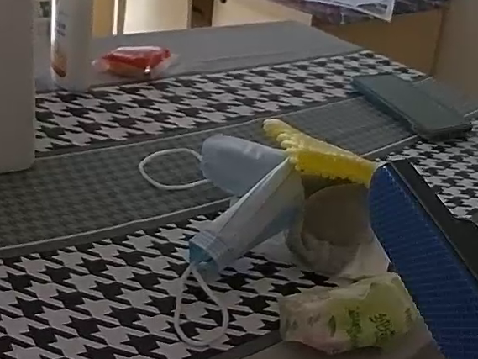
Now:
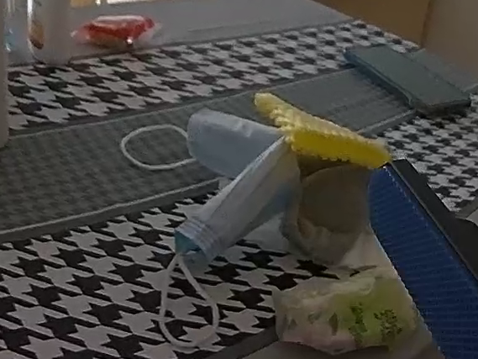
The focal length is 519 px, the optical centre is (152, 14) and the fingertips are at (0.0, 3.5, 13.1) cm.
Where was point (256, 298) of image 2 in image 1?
[263, 304]
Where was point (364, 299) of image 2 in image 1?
[361, 303]
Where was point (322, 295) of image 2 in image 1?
[321, 299]
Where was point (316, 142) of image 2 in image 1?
[318, 162]
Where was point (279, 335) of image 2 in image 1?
[282, 336]
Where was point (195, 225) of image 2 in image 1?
[207, 238]
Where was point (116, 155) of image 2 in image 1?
[135, 177]
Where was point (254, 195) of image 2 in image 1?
[261, 211]
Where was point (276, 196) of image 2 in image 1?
[282, 212]
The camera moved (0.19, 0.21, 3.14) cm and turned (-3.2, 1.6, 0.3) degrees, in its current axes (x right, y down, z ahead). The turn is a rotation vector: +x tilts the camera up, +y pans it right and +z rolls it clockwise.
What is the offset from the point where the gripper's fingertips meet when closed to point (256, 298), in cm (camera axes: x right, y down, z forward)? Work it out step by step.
Match in image 1: (263, 304)
Lens distortion: too large to triangulate
Estimated depth: about 24.8 cm
Right of the camera: about 5.6 cm
Down from the camera: about 15.5 cm
Offset = (right, down, depth) - fingertips = (5.6, 15.5, 24.8) - (0.0, 3.5, 13.1) = (5.6, 12.0, 11.7) cm
Between the fingers? no
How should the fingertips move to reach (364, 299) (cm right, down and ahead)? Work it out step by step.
Match in image 1: (361, 303)
Lens distortion: too large to triangulate
Estimated depth: about 20.6 cm
Right of the camera: about 10.1 cm
Down from the camera: about 13.6 cm
Offset = (right, down, depth) - fingertips = (10.1, 13.6, 20.6) - (0.0, 3.5, 13.1) = (10.1, 10.1, 7.5) cm
Between the fingers? no
